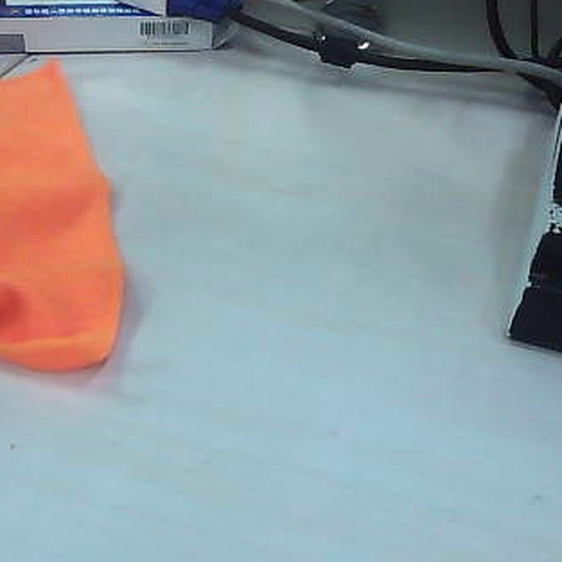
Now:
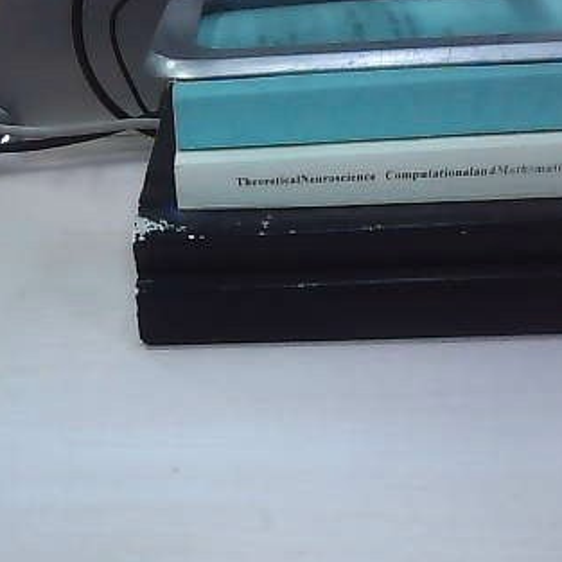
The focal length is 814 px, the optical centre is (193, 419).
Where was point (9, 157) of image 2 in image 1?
[372, 69]
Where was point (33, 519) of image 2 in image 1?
[386, 505]
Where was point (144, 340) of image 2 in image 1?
[512, 334]
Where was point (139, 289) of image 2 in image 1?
[531, 283]
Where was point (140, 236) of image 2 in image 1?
[556, 227]
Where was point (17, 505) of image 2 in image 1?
[370, 483]
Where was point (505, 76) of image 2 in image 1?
out of view
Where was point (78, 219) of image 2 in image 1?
[440, 164]
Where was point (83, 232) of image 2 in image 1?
[445, 181]
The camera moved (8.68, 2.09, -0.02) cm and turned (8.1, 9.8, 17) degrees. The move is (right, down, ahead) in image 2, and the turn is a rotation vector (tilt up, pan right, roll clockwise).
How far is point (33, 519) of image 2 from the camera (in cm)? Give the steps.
In image 1: (386, 505)
Lens distortion: small
With the camera's turn undone = (386, 505) rotated by (-8.1, -9.8, -17) degrees = (281, 578)
Shift in x = 281 - 33 = 248 px
Pixels from centre = 281 - 193 = 88 px
Depth = (focal length * move right - pixels from centre * move ahead) / shift = (814 * 8.68 - 88 * (-0.02)) / 248 = (7065.52 - (-1.76)) / 248 = 7067.28 / 248 = 28.5 cm
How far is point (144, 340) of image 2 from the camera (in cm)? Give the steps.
In image 1: (512, 334)
Lens distortion: small
With the camera's turn undone = (512, 334) rotated by (-8.1, -9.8, -17) degrees = (340, 385)
Shift in x = 340 - 144 = 196 px
Pixels from centre = 340 - 193 = 147 px
Depth = (focal length * move right - pixels from centre * move ahead) / shift = (814 * 8.68 - 147 * (-0.02)) / 196 = (7065.52 - (-2.94)) / 196 = 7068.46 / 196 = 36.1 cm
